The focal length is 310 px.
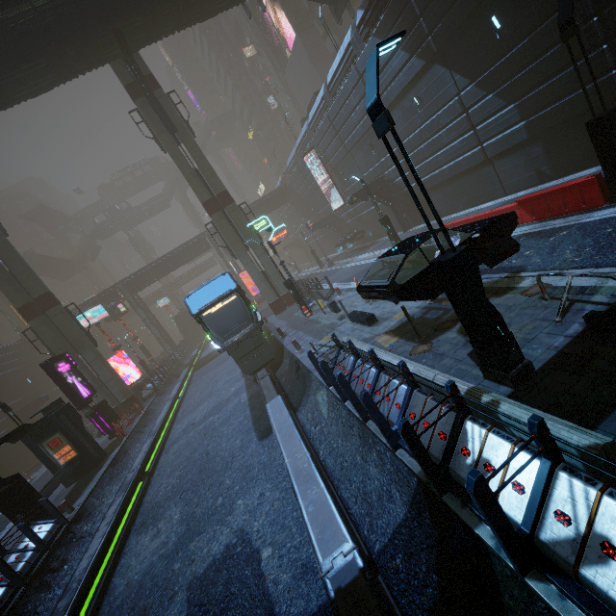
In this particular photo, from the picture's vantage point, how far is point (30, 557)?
31.1 feet

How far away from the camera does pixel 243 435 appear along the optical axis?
1195 cm

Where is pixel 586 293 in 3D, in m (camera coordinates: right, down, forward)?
(5.66, -0.30, 6.26)

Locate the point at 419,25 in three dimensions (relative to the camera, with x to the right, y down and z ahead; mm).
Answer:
(5645, -14345, 15641)

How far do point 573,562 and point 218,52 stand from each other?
85.0 m

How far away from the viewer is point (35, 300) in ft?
67.3

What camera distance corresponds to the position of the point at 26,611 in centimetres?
816

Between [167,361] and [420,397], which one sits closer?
[420,397]

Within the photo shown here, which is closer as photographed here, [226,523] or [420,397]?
[420,397]

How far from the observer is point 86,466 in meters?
15.3

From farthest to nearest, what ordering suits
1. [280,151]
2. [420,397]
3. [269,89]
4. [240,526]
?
[280,151] → [269,89] → [240,526] → [420,397]

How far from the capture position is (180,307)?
70.6 metres

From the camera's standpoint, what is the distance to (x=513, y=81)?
13.6 meters

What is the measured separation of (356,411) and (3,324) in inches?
2929

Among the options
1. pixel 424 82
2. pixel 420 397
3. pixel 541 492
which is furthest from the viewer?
pixel 424 82

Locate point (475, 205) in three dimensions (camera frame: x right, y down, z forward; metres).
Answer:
(10.65, -6.50, 19.53)

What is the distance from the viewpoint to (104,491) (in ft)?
42.9

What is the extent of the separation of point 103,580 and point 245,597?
5.53 metres

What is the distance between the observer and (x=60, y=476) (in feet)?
46.9

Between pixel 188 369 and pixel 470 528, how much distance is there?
2900 cm

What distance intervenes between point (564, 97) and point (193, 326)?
142ft

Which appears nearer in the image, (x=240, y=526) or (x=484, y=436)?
(x=484, y=436)

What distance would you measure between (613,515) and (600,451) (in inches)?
20.7
